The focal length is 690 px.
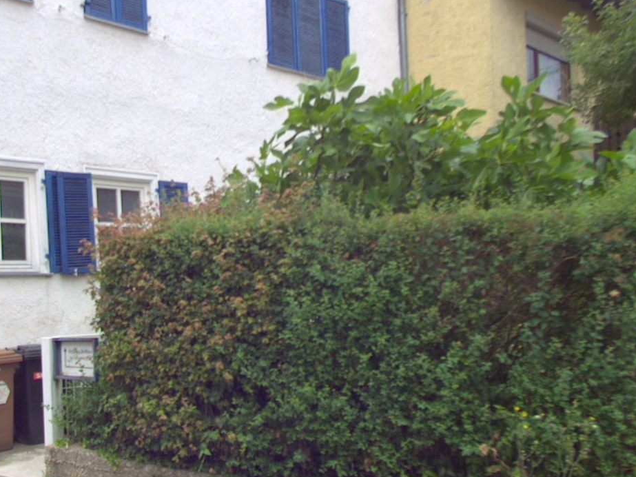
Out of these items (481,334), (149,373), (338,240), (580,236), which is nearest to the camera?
(580,236)

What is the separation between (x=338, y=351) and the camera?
347 cm

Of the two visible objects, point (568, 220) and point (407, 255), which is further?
point (407, 255)

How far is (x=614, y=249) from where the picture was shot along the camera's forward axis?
3.06 m

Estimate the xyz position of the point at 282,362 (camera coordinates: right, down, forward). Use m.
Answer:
(-0.19, 0.64, 3.68)

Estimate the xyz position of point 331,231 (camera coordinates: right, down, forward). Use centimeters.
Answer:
(5, -3, 361)

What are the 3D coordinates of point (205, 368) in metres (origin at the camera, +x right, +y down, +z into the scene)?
(-0.64, 0.72, 3.87)

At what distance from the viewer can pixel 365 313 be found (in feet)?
11.2

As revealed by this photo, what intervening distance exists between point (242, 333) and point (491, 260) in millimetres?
1317

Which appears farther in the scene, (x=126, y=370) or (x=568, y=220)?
(x=126, y=370)

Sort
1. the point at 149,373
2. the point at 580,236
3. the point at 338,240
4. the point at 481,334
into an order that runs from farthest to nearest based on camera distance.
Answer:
the point at 149,373 > the point at 338,240 > the point at 481,334 > the point at 580,236

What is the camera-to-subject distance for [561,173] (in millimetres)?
3899

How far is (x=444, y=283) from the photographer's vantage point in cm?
333

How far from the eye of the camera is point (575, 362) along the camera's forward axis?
3.15 m

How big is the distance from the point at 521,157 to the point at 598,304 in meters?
0.99

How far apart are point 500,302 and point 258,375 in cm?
137

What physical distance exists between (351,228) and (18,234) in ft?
14.5

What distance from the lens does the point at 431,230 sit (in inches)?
131

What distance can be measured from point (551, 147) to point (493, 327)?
1201mm

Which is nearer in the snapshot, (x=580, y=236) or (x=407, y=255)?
(x=580, y=236)

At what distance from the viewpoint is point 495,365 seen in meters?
3.20

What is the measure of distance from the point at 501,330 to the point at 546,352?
0.24 metres

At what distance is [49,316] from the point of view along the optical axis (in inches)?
262
